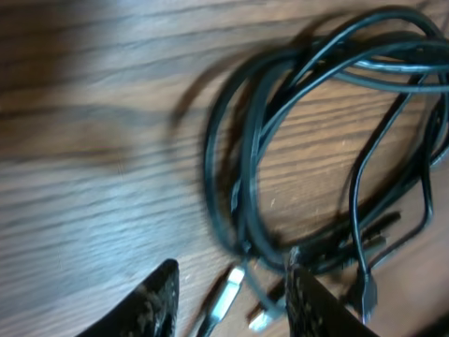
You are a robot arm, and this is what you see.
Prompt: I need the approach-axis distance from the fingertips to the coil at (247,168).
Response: The coil at (247,168): 4.3 cm.

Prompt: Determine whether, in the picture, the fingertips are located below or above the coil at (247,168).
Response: In the picture, the fingertips are below the coil at (247,168).

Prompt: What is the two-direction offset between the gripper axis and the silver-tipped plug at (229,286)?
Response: Go 0.4 cm left and 5.6 cm down.

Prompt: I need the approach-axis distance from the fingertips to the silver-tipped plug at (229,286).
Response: The silver-tipped plug at (229,286): 4.8 cm.

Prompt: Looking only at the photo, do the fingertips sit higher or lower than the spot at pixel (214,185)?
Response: In the photo, the fingertips appear lower than the spot at pixel (214,185).

